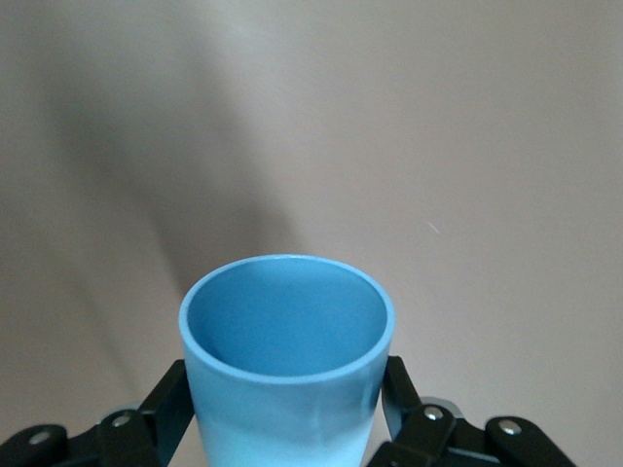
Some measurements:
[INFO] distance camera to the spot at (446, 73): 11.2 in
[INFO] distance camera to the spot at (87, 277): 10.6 in
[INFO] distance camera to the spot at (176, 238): 10.7 in
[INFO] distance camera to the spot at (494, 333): 11.7 in
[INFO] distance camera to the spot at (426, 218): 11.4 in
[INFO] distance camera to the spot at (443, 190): 11.4 in
